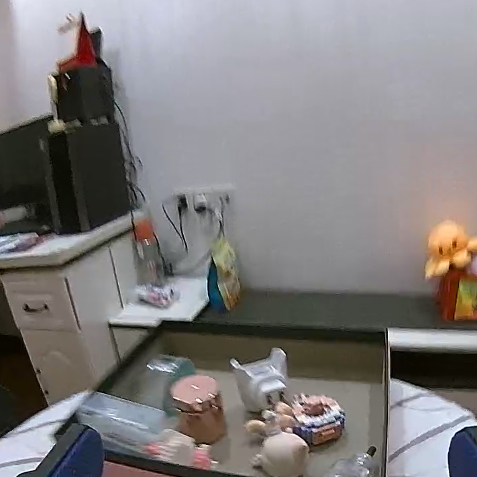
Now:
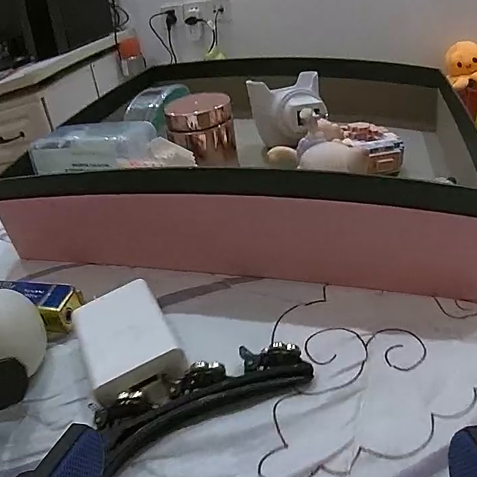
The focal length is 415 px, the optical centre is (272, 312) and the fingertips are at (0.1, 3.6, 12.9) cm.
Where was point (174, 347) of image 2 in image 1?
out of view
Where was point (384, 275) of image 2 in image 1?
out of view
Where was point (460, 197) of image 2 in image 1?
out of view
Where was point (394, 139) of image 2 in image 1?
[337, 413]
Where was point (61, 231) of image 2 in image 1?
out of view
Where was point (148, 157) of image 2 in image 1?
[162, 442]
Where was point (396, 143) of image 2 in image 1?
[338, 417]
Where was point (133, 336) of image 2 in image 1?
out of view
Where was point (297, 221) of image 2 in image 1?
out of view
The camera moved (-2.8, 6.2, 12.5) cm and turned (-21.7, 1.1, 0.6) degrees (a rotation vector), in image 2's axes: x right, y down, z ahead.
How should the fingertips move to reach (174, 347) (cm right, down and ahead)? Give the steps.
Same point in image 1: out of view, so can't triangulate
Depth ≈ 14.8 cm
Right of the camera = (x - centre x) * depth / focal length = (174 - 272) * 14.8 / 415 = -3.5 cm
Down from the camera = (y - centre y) * depth / focal length = (347 - 312) * 14.8 / 415 = 1.2 cm
From the fingertips = (right, down, depth) - fingertips = (-3.5, 1.2, 14.8) - (0.1, 3.6, 12.9) = (-3.6, -2.4, 1.9) cm
Between the fingers? no
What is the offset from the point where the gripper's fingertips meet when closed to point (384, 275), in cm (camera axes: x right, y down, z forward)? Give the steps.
Same point in image 1: out of view, so can't triangulate
Depth ≈ 18.1 cm
Right of the camera = (x - centre x) * depth / focal length = (384 - 272) * 18.1 / 415 = 4.9 cm
Down from the camera = (y - centre y) * depth / focal length = (275 - 312) * 18.1 / 415 = -1.6 cm
From the fingertips = (right, down, depth) - fingertips = (4.9, -1.6, 18.1) - (0.1, 3.6, 12.9) = (4.8, -5.2, 5.2) cm
Between the fingers? no
